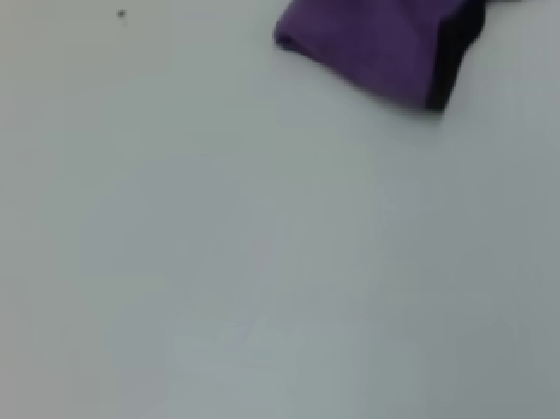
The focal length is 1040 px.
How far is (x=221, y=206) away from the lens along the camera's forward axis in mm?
530

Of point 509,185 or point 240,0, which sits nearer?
point 509,185

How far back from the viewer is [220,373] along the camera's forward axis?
48.8 cm

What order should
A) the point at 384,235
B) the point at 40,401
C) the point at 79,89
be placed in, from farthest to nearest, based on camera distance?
1. the point at 79,89
2. the point at 384,235
3. the point at 40,401

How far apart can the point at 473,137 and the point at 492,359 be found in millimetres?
123

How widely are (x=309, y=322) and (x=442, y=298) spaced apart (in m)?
0.07

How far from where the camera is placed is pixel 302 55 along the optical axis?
57.3 cm

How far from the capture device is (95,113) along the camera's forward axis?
0.56 meters

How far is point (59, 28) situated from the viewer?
0.58 meters

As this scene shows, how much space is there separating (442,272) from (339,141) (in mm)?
90

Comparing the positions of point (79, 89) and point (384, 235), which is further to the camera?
point (79, 89)

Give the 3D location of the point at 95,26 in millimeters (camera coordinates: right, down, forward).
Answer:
(-103, -102, 583)

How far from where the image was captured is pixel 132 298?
50.5 cm

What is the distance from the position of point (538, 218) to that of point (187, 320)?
0.603 feet

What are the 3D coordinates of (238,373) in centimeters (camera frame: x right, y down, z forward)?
(-1.9, 7.7, 48.8)

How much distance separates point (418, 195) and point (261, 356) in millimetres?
118

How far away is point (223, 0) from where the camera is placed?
1.941 ft

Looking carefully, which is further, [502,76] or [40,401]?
[502,76]

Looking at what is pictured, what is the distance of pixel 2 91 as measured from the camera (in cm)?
56.1

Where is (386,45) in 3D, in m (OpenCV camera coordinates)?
(0.057, -0.089, 0.565)

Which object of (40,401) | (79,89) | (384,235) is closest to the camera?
(40,401)

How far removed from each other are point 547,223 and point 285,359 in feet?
0.49

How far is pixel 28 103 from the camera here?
0.56 m
